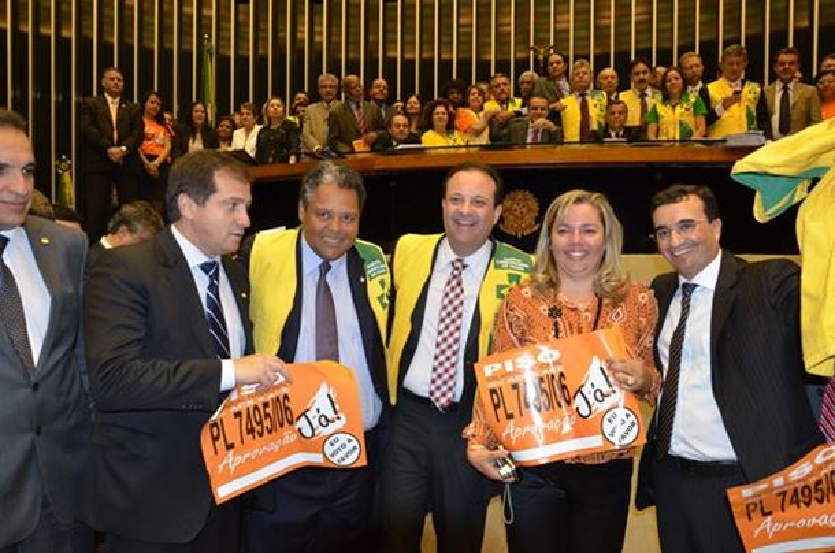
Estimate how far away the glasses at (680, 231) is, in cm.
172.3
